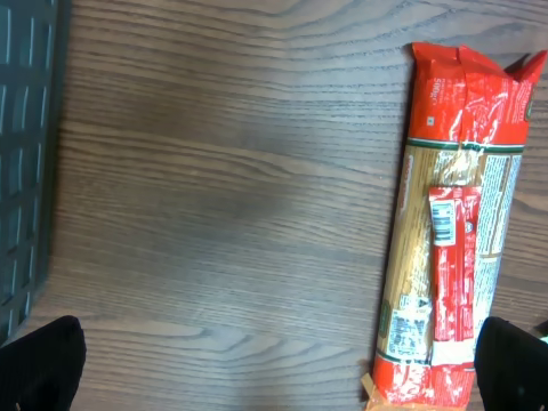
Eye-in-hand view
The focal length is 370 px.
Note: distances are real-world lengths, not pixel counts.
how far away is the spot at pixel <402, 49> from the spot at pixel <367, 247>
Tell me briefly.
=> Best guess: 15.4 cm.
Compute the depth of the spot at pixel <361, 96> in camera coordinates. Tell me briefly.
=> 27.5 cm, roughly.
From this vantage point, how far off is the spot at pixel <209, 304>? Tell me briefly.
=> It's roughly 32.2 cm from the lens.
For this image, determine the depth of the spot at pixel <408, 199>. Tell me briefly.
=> I'd estimate 27.6 cm.
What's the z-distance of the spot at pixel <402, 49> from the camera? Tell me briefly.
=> It's roughly 26.6 cm from the lens.
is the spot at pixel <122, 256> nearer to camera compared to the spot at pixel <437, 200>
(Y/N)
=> N
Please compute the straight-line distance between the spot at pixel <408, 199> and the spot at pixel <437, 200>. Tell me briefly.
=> 2.4 cm or so.
